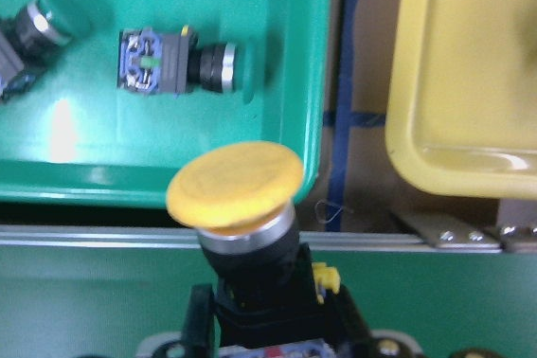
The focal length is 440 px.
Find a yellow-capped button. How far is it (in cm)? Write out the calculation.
Location: (239, 183)
Edge pixels: (167, 202), (302, 168)
Size in pixels = √((302 - 167)² + (202 - 168)²) = 139 px
Actual size ≈ 4.1 cm
Distance = focal length · actual size / size in pixels = 440 · 4.1 / 139 = 13.0 cm
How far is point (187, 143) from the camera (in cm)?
28.3
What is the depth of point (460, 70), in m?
0.27
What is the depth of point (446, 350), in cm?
22.6
